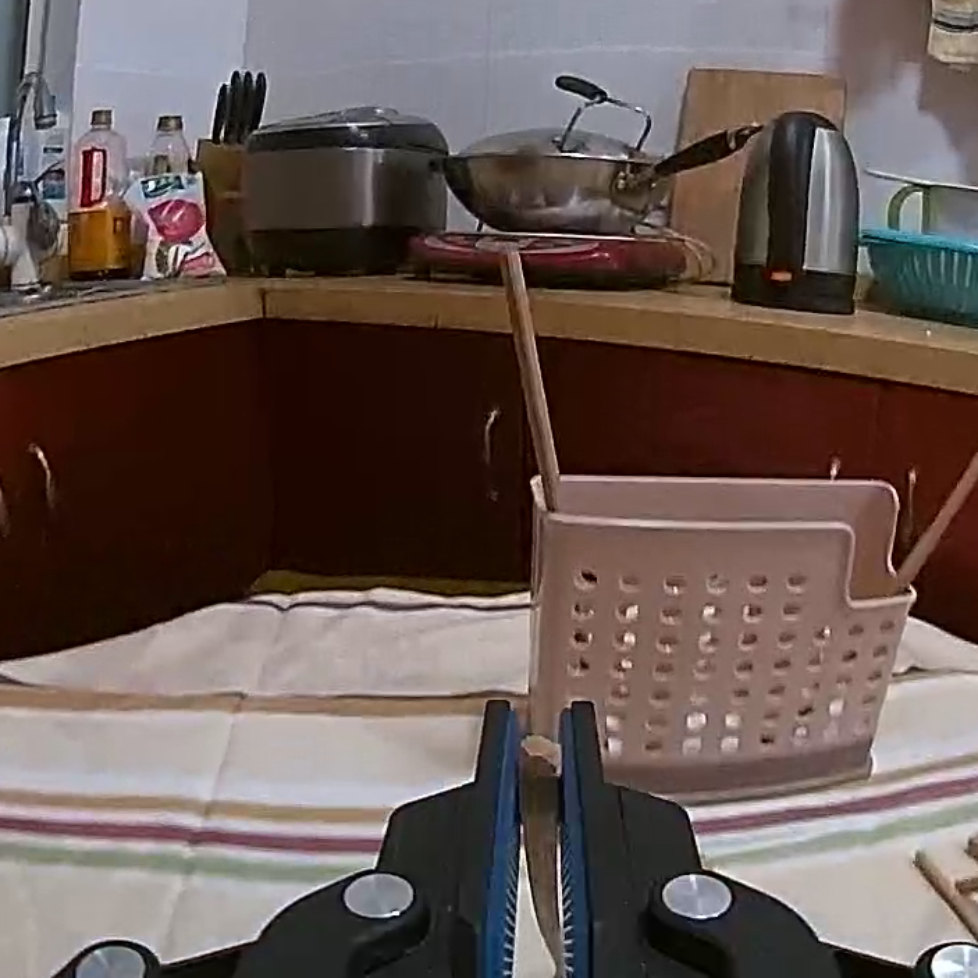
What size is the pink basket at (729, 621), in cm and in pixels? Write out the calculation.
Real span ≈ 15.7 cm
Edge pixels: (719, 798), (724, 479)
Span in pixels = √((724 − 719)² + (798 − 479)²) = 319 px
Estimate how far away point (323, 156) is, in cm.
105.0
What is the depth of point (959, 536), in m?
0.757
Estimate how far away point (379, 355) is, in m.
0.956
